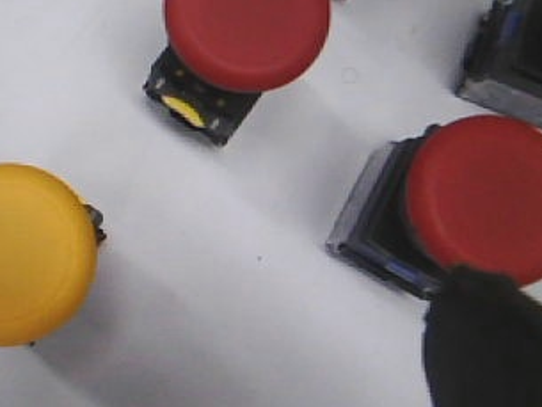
Operator: Camera distance of point 459,343?
Robot: ~12.3 centimeters
Operator: Camera distance of point 461,144?
Robot: ~20.2 centimeters
Operator: Camera distance of point 384,306?
Robot: ~27.2 centimeters
Operator: Camera distance of point 176,139?
Robot: ~26.5 centimeters
